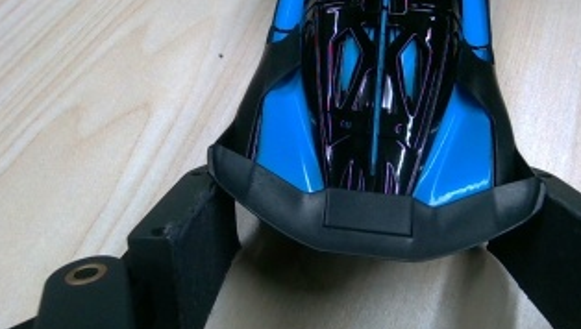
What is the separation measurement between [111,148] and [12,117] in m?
0.038

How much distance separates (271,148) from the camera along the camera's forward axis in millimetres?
81

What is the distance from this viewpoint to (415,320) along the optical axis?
0.097 m

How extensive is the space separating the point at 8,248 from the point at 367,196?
0.340ft

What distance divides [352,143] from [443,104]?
0.070ft

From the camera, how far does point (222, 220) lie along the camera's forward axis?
8.5cm

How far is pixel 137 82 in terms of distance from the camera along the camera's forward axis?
0.463 ft

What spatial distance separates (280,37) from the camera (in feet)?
0.315

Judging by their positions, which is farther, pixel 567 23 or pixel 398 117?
pixel 567 23

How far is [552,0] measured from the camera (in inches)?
5.55

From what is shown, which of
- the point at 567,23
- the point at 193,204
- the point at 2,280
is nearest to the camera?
the point at 193,204

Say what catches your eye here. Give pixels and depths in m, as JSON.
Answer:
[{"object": "tabletop", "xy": [76, 78], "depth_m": 0.144}, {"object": "toy car", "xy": [376, 78], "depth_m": 0.083}]

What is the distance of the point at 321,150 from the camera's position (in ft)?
0.265

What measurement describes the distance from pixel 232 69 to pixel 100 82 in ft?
0.147

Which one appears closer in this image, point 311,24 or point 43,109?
point 311,24

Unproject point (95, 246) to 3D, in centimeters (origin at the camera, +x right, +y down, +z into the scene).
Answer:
(-5.3, 2.3, 11.5)

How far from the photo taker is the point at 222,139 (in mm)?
82

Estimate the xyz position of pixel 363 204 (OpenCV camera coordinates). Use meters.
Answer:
(0.013, 0.007, 0.071)
